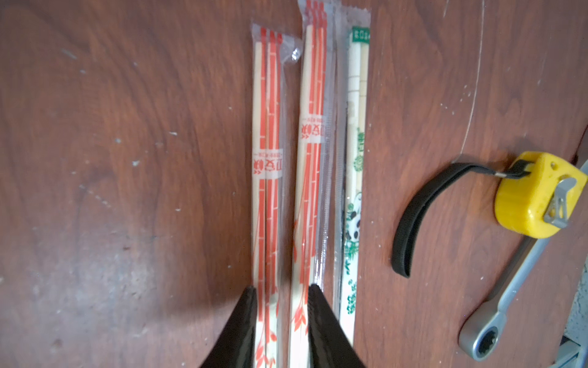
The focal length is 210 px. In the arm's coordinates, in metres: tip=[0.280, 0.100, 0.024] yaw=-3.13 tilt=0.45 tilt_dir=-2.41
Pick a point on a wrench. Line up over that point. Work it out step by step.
Wrench: pixel (496, 306)
Going straight down, the gripper lands at: (281, 285)
Error right in the image ≈ 0.192 m
Error up in the image ≈ -0.059 m
Image right, in the arm's axes = (cos(yaw), sin(yaw)) = (cos(-3.13), sin(-3.13)) = (-1.000, -0.012)
Image up, in the arm's axes = (-sin(yaw), cos(yaw)) = (0.012, -1.000)
Move = error right × image right + error up × image up = 0.192 × (-1.000, -0.012) + (-0.059) × (0.012, -1.000) = (-0.193, 0.057) m
New position = tip + move = (0.280, 0.100) + (-0.193, 0.057) = (0.087, 0.157) m
Length of the move = √((-0.193)² + 0.057²) = 0.201 m
Lined up before the move (within 0.02 m)? 0.201 ≥ 0.02, so no
